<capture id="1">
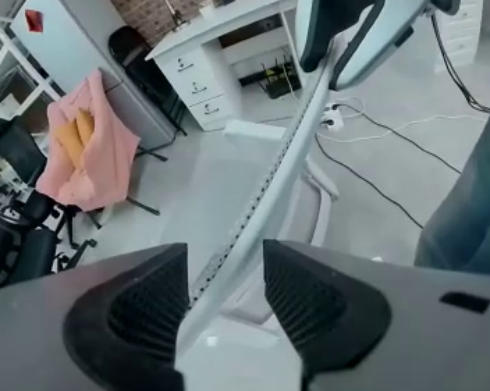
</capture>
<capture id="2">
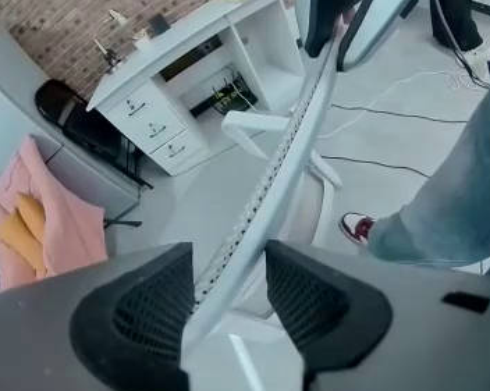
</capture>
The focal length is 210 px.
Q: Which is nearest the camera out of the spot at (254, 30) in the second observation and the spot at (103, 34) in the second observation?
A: the spot at (103, 34) in the second observation
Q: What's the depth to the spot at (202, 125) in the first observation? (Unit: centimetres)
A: around 150.4 cm
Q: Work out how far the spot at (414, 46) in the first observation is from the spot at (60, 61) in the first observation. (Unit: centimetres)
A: around 255.2 cm
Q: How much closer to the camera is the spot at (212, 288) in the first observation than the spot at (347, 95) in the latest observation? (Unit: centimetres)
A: 98.5 cm
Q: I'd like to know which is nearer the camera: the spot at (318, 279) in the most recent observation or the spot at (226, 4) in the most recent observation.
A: the spot at (318, 279) in the most recent observation
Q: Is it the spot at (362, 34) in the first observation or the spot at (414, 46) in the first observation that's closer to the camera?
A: the spot at (362, 34) in the first observation
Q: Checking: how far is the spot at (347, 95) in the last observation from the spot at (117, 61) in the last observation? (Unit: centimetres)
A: around 142.7 cm
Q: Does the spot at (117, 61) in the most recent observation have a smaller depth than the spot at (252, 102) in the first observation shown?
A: yes
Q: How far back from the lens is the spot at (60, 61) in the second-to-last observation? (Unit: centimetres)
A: around 88.4 cm
